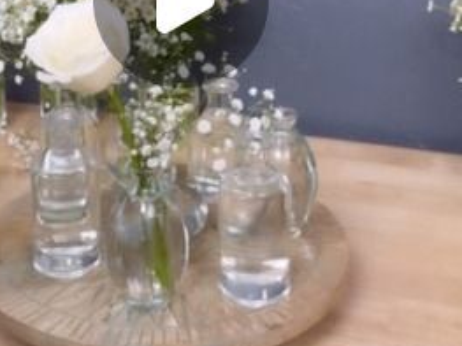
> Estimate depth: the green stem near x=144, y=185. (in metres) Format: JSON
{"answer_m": 1.044}
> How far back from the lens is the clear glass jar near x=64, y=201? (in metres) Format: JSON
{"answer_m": 1.113}
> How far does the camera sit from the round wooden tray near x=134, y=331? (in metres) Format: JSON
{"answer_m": 1.009}
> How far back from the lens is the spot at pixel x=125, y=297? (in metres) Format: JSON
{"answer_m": 1.056}
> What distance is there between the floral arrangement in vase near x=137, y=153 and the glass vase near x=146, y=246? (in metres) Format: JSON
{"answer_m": 0.079}
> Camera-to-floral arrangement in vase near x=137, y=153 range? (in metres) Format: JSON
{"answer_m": 1.047}
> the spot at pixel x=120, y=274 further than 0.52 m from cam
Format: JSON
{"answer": true}
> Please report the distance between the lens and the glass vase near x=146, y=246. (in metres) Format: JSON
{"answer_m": 1.041}
